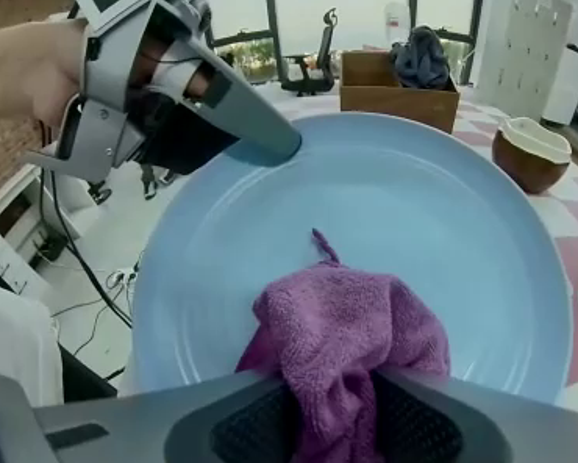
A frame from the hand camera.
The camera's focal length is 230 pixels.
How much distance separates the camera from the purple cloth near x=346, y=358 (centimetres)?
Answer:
8.4 centimetres
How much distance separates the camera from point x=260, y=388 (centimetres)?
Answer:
7.6 centimetres
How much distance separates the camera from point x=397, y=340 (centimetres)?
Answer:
9.2 centimetres
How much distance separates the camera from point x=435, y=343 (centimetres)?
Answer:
8.9 centimetres
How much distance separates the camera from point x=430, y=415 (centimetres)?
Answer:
5.1 centimetres
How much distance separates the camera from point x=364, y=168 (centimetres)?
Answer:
16.5 centimetres
